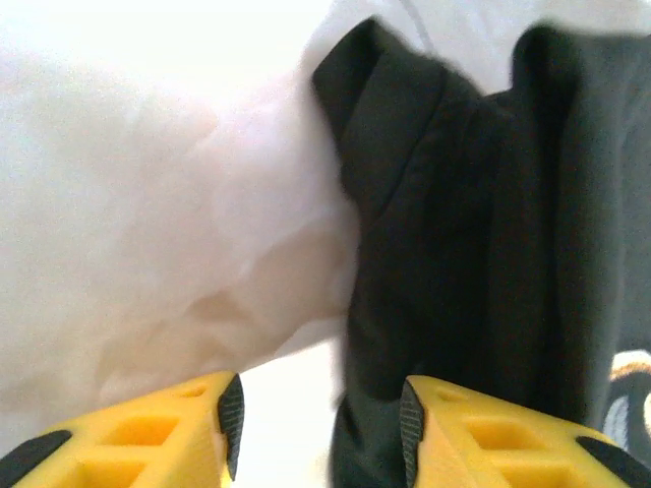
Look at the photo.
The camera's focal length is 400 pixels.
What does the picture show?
A close-up of a rumpled black garment or cloth next to wrinkled white material, with two yellow gripper fingers at the bottom.
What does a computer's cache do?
It keeps frequently used data close at hand so it can be accessed faster.
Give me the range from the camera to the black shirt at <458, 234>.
Depth: 3.7 inches.
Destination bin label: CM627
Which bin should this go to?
Bin CM627
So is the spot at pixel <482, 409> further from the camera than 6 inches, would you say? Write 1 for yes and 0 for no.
0
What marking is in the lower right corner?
There is a partly visible light-coloured design with a curved, orange-tinged edge on the dark cloth.
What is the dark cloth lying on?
A wrinkled white surface
